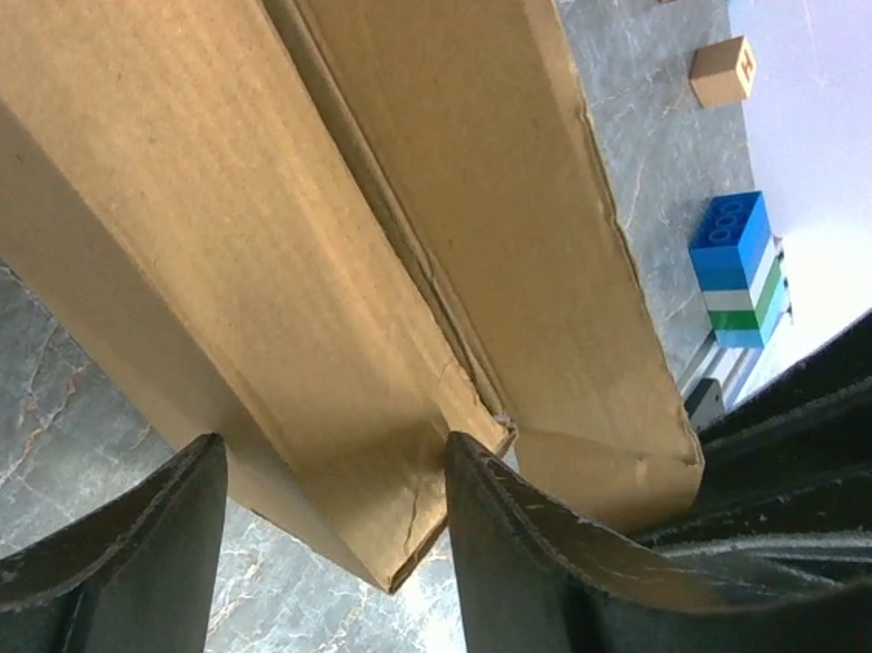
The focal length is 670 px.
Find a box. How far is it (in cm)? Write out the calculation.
Position in the image: (723, 70)
Edge pixels: (692, 82), (756, 64)
Apparent size = sqrt((756 - 692)^2 + (82 - 64)^2) = 66 px
Actual size ≈ 4.6 cm
Distance from the camera = focal length * actual size / apparent size = 670 * 4.6 / 66 = 46.7 cm
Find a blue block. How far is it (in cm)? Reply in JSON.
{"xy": [732, 239], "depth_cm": 45.3}
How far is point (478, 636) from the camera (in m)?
0.11
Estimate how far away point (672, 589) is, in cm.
6.2
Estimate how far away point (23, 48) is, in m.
0.09
